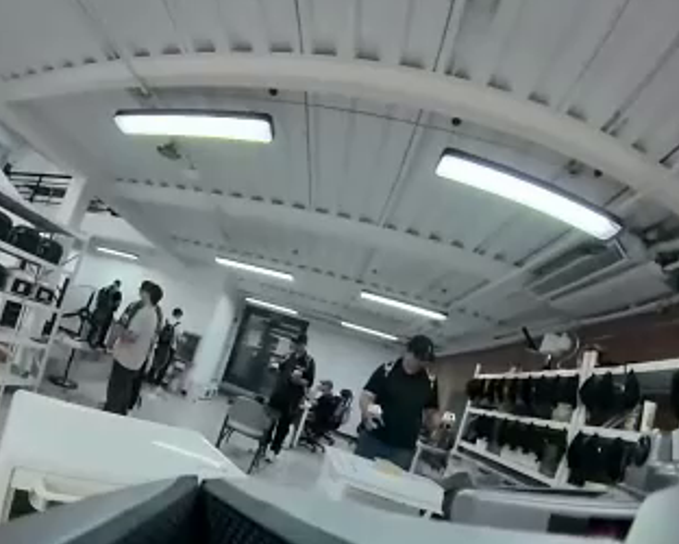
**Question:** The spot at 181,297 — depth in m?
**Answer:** 5.03 meters

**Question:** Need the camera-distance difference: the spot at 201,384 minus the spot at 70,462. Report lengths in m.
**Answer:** 4.46 meters

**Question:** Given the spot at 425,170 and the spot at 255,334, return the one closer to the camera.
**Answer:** the spot at 425,170

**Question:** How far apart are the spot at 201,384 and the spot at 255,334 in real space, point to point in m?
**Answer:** 1.26 meters

